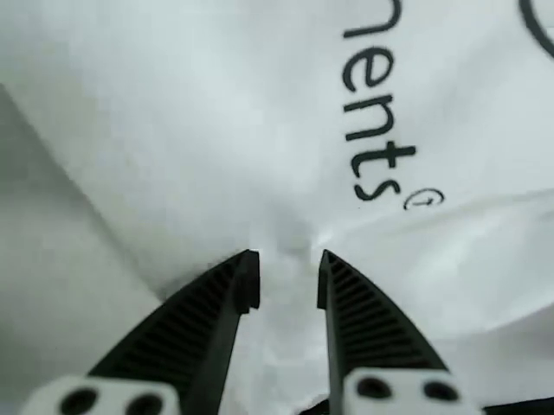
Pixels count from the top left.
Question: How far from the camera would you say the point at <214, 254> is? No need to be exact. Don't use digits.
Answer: fourteen centimetres

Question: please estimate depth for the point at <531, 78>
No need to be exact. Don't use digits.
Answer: eleven centimetres

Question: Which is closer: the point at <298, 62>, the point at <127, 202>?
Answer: the point at <298, 62>

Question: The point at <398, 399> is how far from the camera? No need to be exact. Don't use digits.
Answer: seven centimetres

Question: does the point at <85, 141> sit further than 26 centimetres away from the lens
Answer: no

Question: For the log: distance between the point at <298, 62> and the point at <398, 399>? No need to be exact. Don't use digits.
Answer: eight centimetres

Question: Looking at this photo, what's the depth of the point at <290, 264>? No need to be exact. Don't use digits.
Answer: fourteen centimetres

